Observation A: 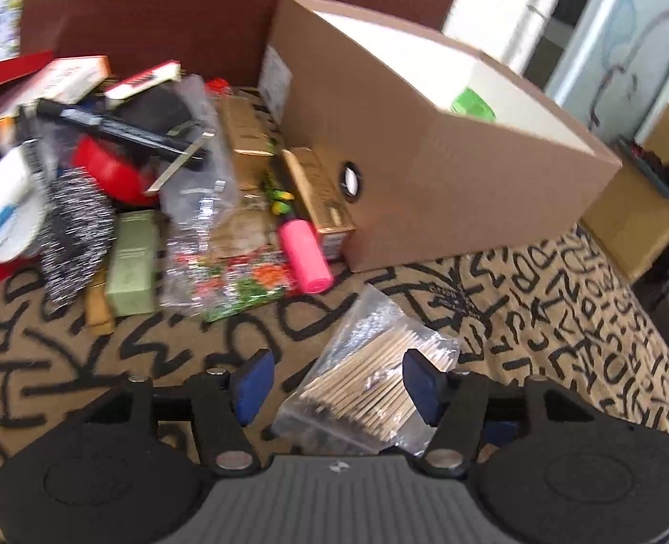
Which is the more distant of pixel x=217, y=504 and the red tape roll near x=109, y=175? Looks like the red tape roll near x=109, y=175.
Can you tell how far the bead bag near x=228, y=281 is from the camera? Roughly 7.3 inches from the viewpoint.
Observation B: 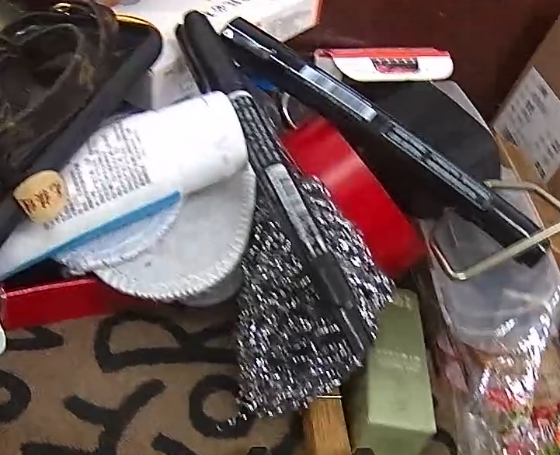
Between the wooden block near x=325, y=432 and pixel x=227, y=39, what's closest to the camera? The closer one is the wooden block near x=325, y=432.
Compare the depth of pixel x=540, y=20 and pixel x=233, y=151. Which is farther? Pixel x=540, y=20 sits farther back.
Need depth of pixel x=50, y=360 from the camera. 6.4 inches or so.
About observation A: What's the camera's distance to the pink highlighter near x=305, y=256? The pink highlighter near x=305, y=256 sits about 7.7 inches away.
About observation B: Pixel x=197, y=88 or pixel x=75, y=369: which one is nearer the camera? Pixel x=75, y=369.
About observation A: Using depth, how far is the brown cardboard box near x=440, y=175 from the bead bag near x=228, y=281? Just about 4.9 inches.
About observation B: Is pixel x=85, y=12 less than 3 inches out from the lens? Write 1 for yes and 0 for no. 0
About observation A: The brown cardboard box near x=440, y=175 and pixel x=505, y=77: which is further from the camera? Pixel x=505, y=77 is the more distant one.
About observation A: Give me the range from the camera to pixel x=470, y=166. It's roughly 7.0 inches from the lens.
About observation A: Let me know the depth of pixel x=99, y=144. Its depth is about 6.8 inches.
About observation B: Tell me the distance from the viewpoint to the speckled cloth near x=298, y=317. It's 6.4 inches away.
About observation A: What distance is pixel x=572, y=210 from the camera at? Depth: 12.0 inches.
